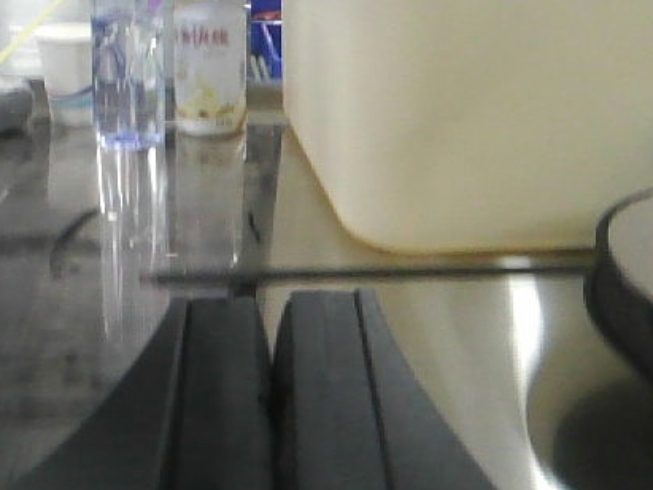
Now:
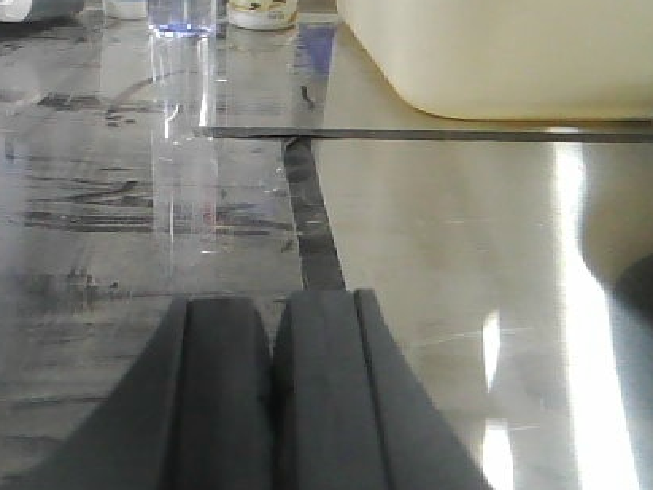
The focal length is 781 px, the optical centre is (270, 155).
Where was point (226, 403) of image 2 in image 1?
on the gripper
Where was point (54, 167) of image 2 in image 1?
out of view
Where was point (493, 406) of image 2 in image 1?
out of view
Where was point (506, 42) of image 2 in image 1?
[443, 186]
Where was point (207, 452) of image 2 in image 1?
on the gripper
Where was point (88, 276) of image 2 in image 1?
hidden
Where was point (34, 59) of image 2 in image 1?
out of view
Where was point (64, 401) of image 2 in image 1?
out of view
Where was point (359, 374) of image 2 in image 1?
on the gripper
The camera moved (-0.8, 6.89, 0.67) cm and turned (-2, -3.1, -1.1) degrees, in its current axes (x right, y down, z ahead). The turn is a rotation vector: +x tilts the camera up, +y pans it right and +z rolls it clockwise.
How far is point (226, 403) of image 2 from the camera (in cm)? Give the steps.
Same point in image 1: it moves with the camera, so can't triangulate
Depth by eye ~ 8.9 cm
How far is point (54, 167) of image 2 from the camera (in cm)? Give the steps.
Same point in image 1: out of view, so can't triangulate
Depth by eye ~ 40.0 cm
